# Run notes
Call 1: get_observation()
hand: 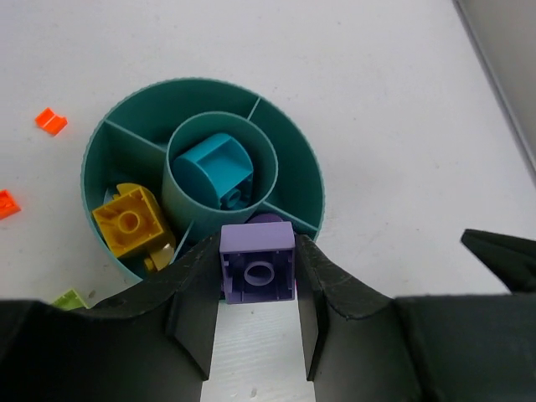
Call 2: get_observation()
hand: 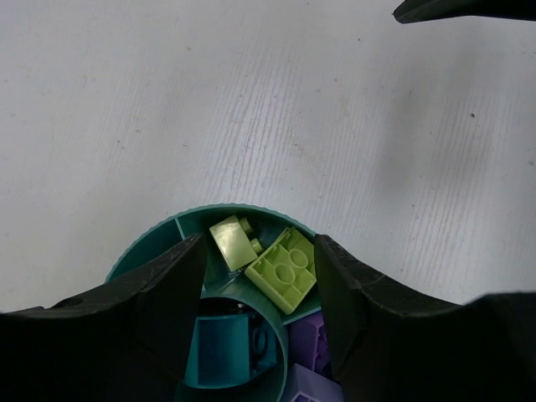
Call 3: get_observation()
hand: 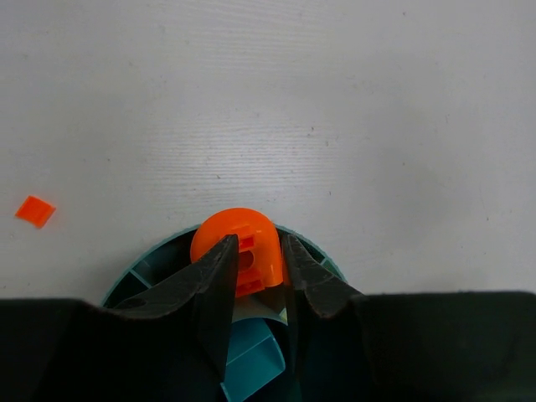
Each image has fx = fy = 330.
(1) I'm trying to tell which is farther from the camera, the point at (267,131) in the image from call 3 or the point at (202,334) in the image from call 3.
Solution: point at (267,131) in the image from call 3
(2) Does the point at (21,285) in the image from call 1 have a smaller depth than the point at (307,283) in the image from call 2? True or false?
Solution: False.
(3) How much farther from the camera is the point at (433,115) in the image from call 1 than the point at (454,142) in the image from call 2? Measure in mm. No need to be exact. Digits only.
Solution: 180
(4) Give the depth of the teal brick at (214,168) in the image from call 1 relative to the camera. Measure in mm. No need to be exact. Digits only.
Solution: 192
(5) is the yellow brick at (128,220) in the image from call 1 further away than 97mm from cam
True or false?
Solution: True.
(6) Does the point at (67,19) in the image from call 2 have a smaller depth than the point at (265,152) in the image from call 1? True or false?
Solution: False.
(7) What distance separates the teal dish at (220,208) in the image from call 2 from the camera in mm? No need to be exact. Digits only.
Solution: 181
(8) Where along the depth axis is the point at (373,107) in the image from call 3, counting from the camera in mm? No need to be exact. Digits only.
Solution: 312
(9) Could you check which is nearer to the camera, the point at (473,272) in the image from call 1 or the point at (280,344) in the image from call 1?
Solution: point at (280,344) in the image from call 1
